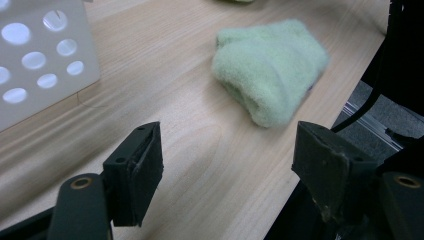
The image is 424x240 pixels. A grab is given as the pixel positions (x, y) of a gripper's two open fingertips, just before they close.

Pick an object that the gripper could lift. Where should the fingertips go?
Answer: [[238, 26], [312, 95]]

